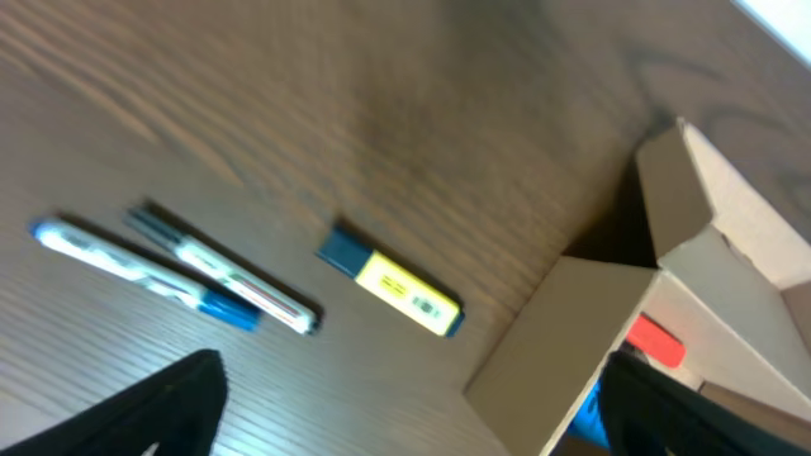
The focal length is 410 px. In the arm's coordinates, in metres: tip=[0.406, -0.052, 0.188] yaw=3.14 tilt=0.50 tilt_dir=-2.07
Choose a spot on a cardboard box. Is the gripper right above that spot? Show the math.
Cardboard box: at (733, 255)
Going straight down, the gripper lands at: (334, 269)
Offset right in the picture: about 0.322 m
Offset up in the picture: about 0.009 m
Picture right, in the arm's axes = (cos(yaw), sin(yaw)) = (cos(3.14), sin(3.14)) = (-1.000, 0.002)
Picture up, in the arm's axes = (-sin(yaw), cos(yaw)) = (-0.002, -1.000)
Move = offset right * picture right + offset up * picture up = 0.322 * (-1.000, 0.002) + 0.009 * (-0.002, -1.000) = (-0.322, -0.008) m
New position = tip + move = (0.406, -0.052) + (-0.322, -0.008) = (0.084, -0.060) m
Distance to move = sqrt((-0.322)^2 + (-0.008)^2) = 0.322 m
Lined up (within 0.02 m)? 0.322 >= 0.02, so no
